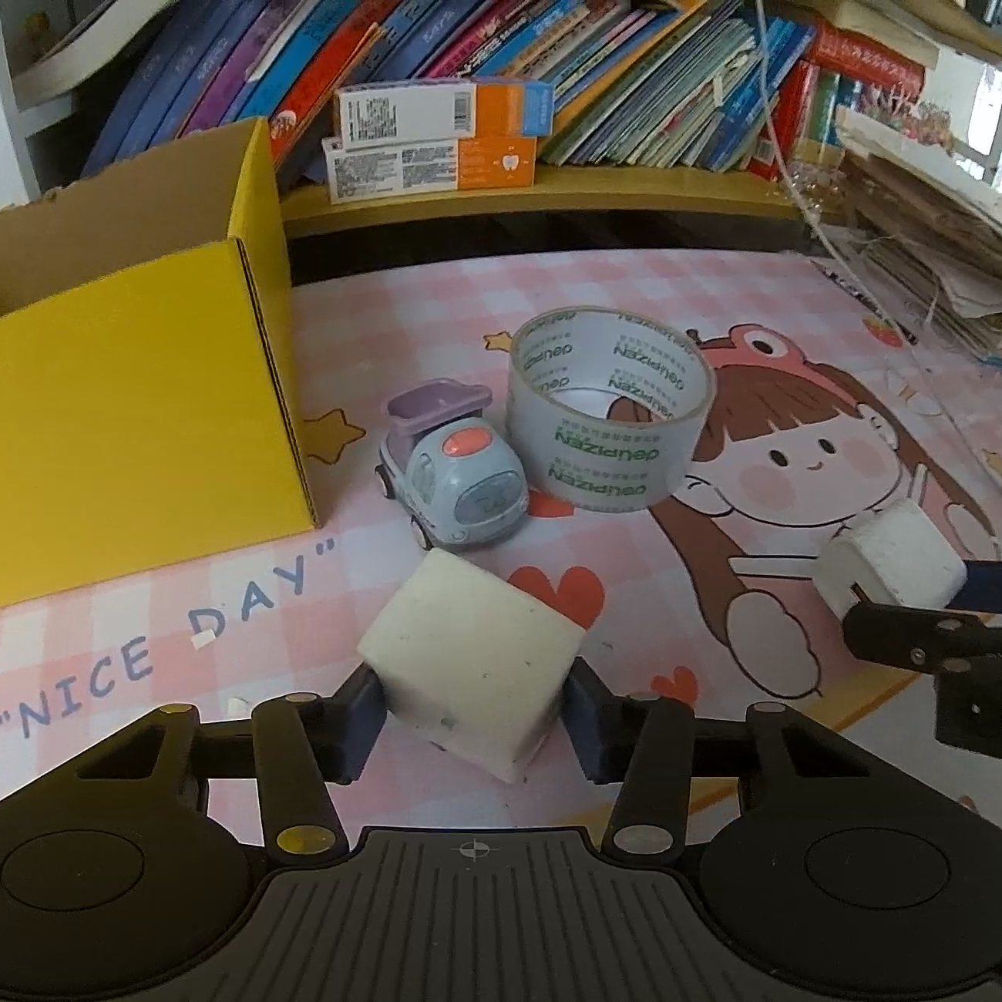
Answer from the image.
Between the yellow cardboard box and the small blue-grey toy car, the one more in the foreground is the yellow cardboard box.
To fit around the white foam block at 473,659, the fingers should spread 5 centimeters.
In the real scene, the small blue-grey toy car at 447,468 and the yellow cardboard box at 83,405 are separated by 12 centimeters, point to point.
